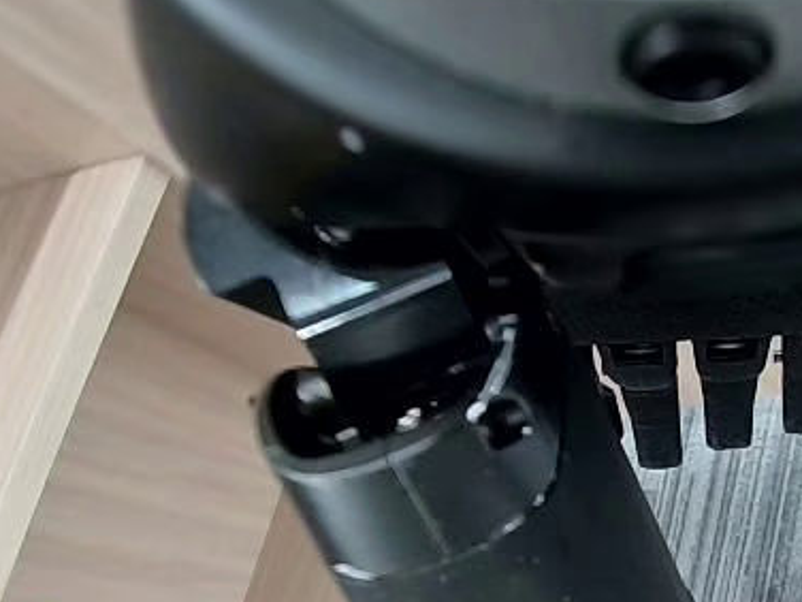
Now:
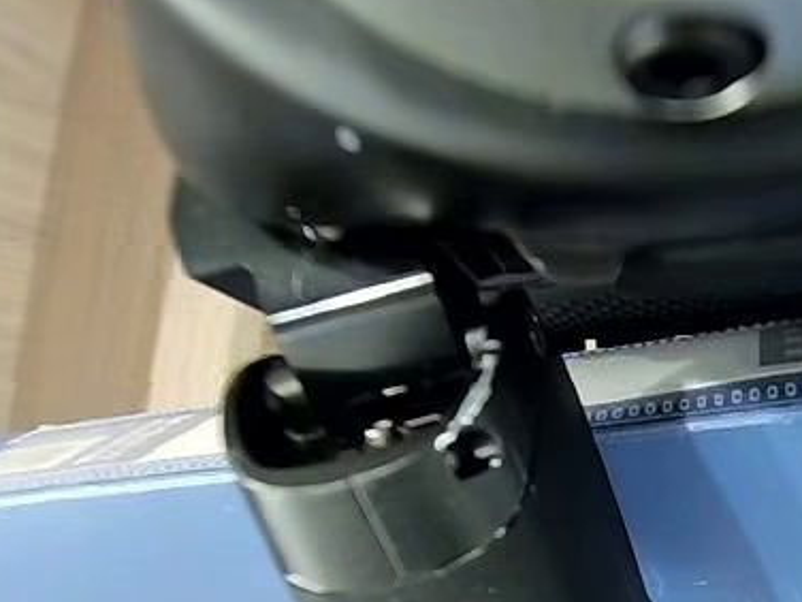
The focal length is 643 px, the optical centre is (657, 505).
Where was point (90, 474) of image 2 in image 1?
out of view
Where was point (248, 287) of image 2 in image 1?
on the gripper
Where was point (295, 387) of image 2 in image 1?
on the gripper
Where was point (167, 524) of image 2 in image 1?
out of view
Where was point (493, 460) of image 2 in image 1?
moved
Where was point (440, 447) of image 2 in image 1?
moved
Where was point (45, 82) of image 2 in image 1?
out of view
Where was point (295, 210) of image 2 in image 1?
on the gripper
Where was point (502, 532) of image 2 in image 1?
moved
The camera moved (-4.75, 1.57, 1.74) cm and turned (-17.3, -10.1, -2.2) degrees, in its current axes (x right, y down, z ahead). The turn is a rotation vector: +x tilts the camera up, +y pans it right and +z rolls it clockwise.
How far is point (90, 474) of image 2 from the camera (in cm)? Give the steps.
In image 1: out of view, so can't triangulate
Depth by eye ~ 11.3 cm
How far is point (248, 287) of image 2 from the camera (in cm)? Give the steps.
In image 1: it moves with the camera, so can't triangulate
Depth by eye ~ 5.7 cm
